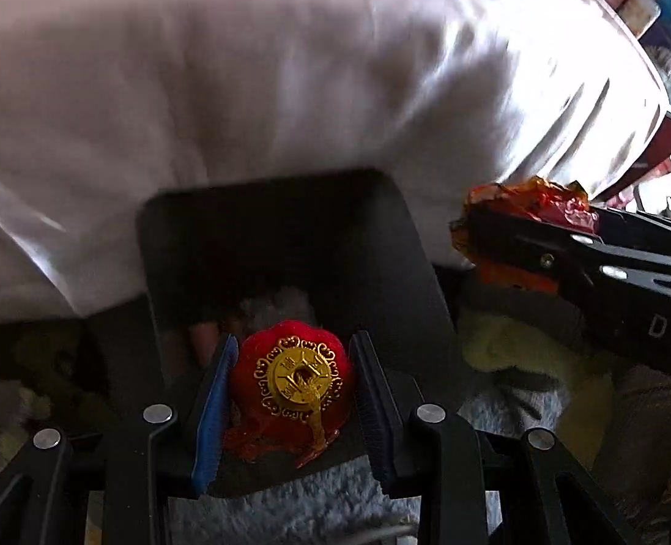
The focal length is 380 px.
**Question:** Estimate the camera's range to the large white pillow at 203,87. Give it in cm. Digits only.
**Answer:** 13.8

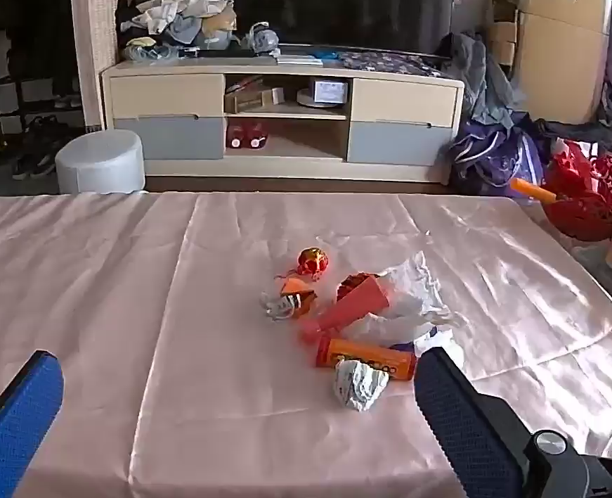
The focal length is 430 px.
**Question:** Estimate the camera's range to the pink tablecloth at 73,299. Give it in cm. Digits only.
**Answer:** 46.3

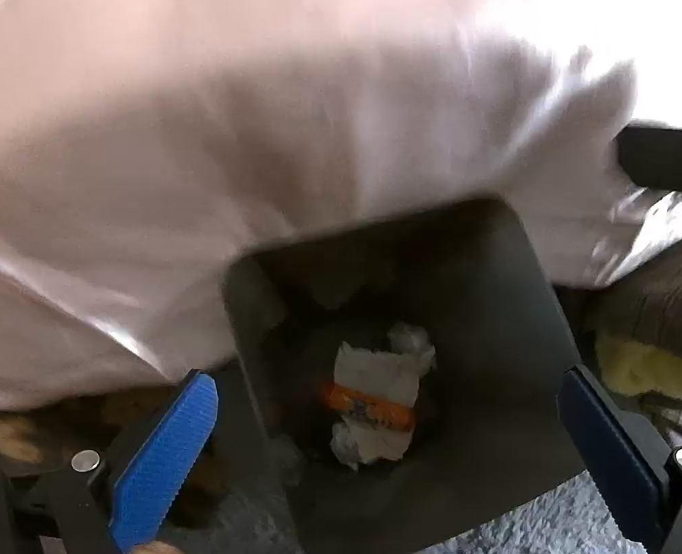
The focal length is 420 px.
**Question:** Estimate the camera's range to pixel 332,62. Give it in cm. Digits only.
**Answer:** 10.8

